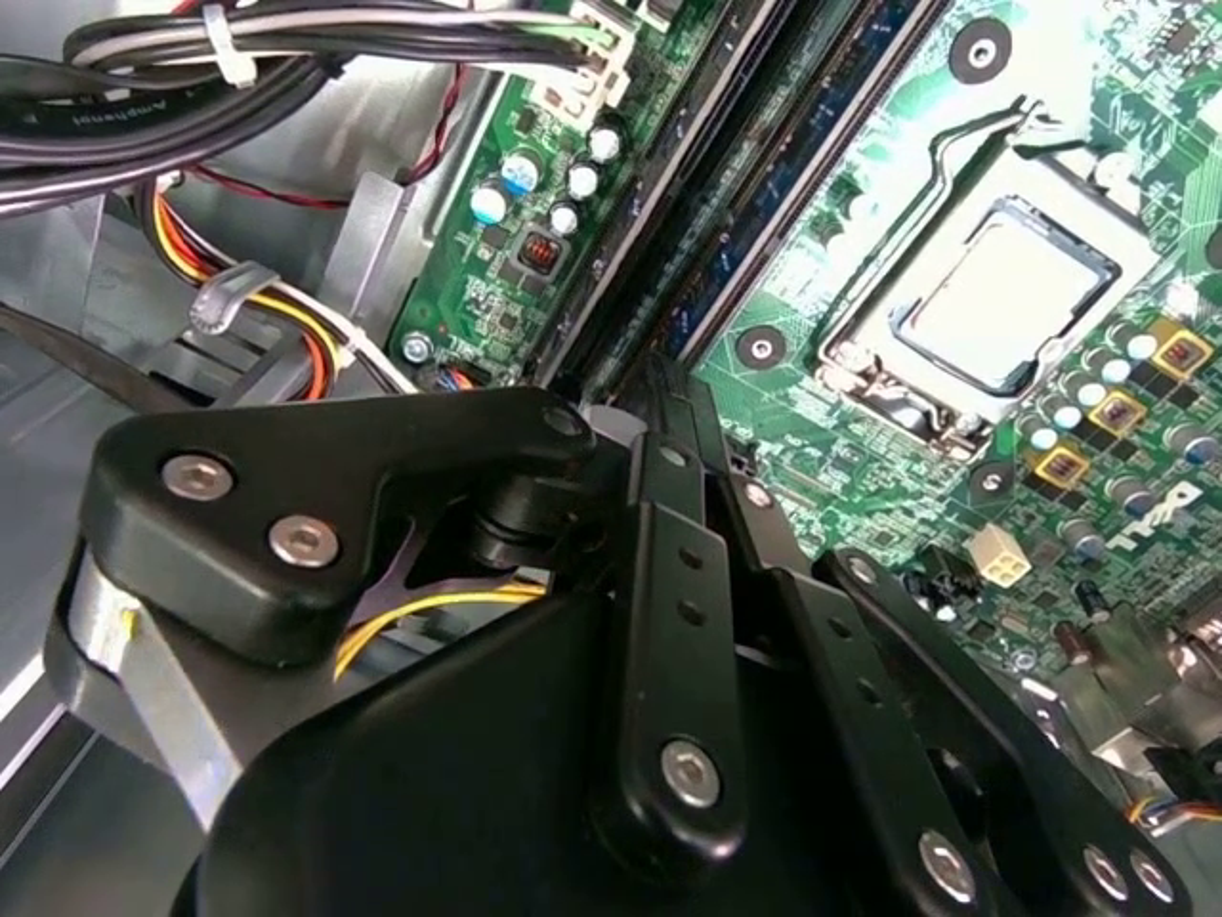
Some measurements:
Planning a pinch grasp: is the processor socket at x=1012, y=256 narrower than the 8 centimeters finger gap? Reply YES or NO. YES.
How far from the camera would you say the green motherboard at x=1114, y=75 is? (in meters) About 0.151 meters.
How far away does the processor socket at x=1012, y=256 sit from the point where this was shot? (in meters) About 0.167 meters.
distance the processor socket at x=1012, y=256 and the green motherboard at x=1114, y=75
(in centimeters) About 3.8 centimeters.
